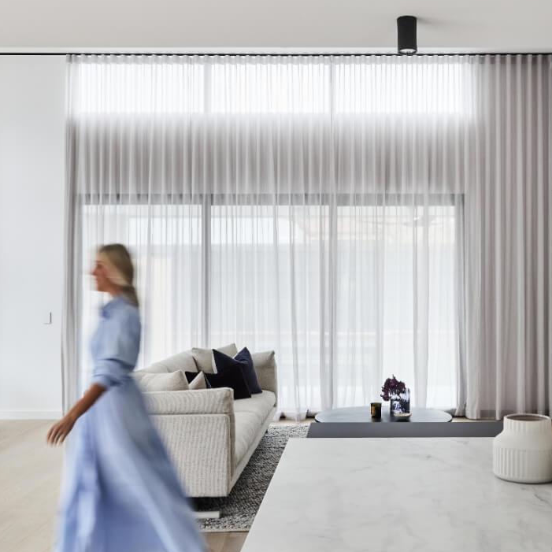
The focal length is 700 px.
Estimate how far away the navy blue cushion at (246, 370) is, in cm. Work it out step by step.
Endpoints: (239, 349), (260, 393)
Physical size ≈ 39.4 cm
Apparent size = sqrt((260 - 239)^2 + (393 - 349)^2) = 49 px
Distance from the camera = focal length * physical size / apparent size = 700 * 39.4 / 49 = 562.9 cm
